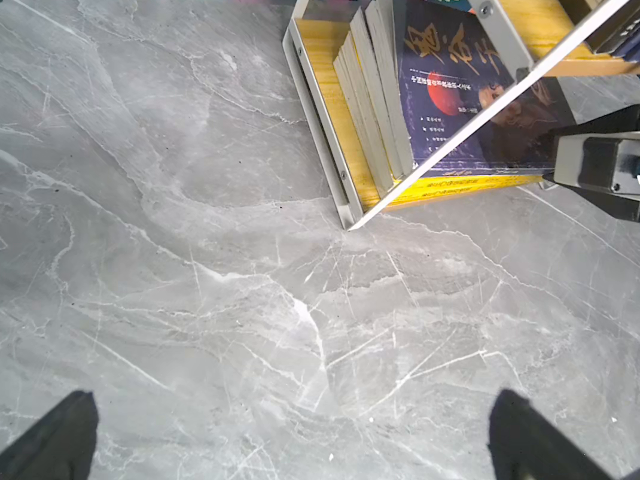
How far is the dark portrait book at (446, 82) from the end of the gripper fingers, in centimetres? 29.8
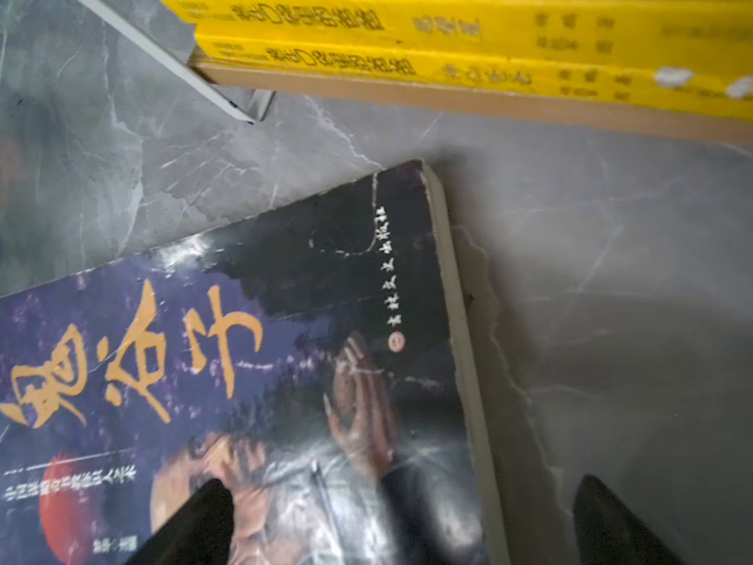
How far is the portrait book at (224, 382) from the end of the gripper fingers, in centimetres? 7.7
